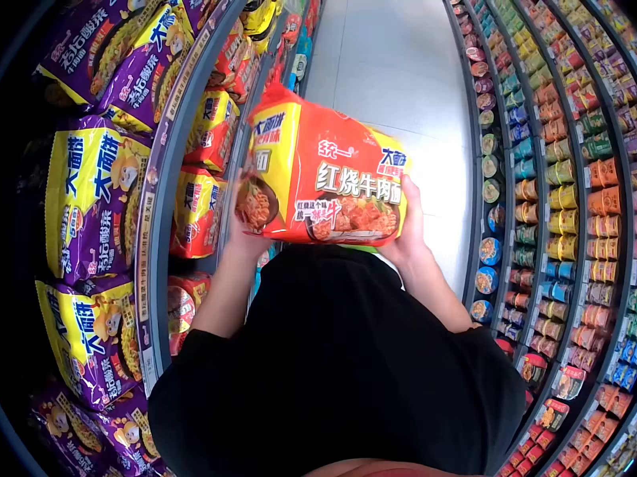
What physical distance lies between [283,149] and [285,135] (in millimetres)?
13

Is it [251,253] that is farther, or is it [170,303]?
[170,303]

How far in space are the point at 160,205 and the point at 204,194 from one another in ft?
0.698

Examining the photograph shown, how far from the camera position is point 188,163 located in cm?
53.5

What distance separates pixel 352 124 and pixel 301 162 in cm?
8.2

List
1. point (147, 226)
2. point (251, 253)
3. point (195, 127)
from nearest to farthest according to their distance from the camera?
1. point (147, 226)
2. point (251, 253)
3. point (195, 127)

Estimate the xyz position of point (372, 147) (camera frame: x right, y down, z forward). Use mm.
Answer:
(61, -105, 264)

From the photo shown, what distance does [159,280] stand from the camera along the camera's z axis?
12.98 inches

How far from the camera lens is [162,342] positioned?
330 millimetres

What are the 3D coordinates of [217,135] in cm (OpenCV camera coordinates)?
(-25.6, -25.9, 53.9)

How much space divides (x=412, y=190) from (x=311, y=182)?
15.9 centimetres

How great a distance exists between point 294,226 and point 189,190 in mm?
424

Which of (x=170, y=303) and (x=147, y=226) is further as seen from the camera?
(x=170, y=303)

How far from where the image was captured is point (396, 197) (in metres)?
0.304

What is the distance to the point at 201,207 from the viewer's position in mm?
529

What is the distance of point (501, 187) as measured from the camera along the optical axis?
1.349 meters

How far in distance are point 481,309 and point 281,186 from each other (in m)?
1.743

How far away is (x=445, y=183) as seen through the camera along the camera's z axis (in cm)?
189.4

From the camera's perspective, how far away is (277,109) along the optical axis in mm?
206

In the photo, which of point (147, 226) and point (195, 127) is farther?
point (195, 127)

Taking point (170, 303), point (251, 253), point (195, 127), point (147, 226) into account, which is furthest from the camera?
point (195, 127)

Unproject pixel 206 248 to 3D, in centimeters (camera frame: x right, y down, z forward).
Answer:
(-28.4, 2.5, 57.6)

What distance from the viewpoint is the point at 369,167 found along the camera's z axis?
266 mm
